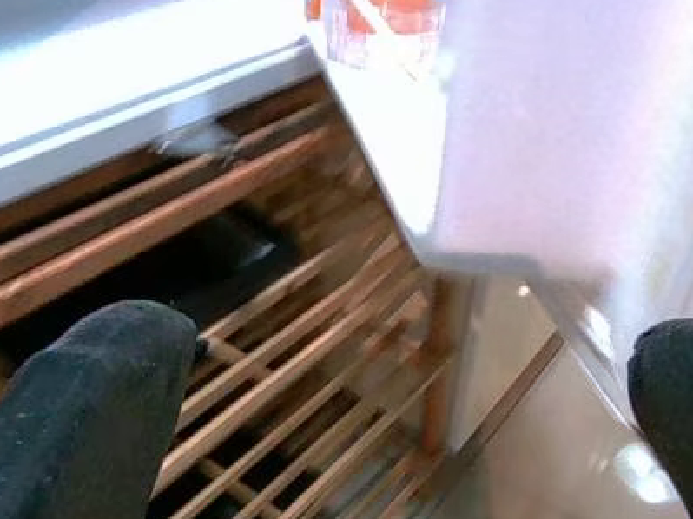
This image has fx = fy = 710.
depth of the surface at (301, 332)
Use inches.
22.4 in.
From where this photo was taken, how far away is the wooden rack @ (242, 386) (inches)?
21.3 in.
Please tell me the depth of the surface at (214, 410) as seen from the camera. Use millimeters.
530 mm.
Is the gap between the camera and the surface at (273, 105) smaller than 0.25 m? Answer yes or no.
No.
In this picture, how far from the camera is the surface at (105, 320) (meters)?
0.088 m.
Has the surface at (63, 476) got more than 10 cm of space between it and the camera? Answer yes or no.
No.
